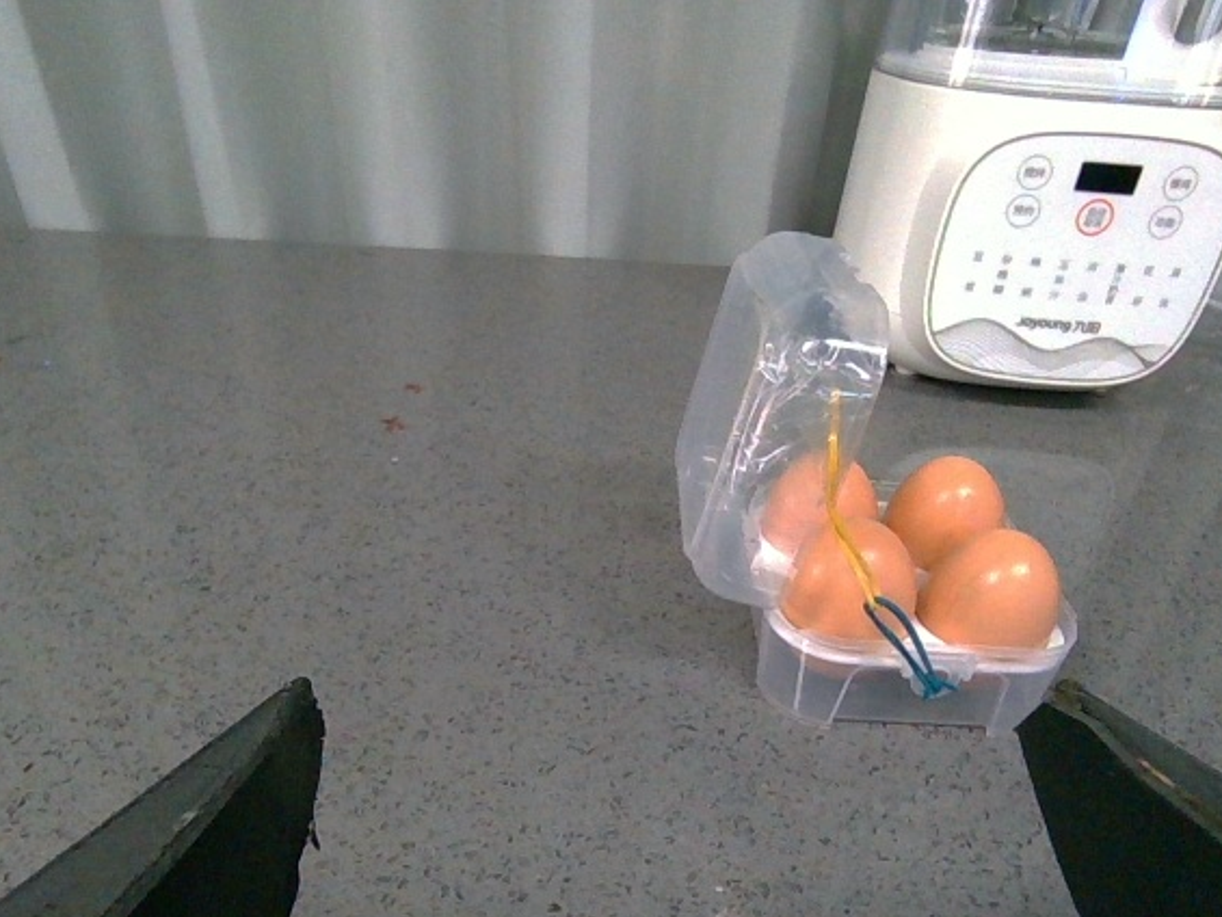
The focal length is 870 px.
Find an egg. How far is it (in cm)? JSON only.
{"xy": [993, 593], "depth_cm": 25.6}
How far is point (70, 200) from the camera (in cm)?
72.2
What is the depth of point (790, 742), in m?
0.270
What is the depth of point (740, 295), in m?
0.238
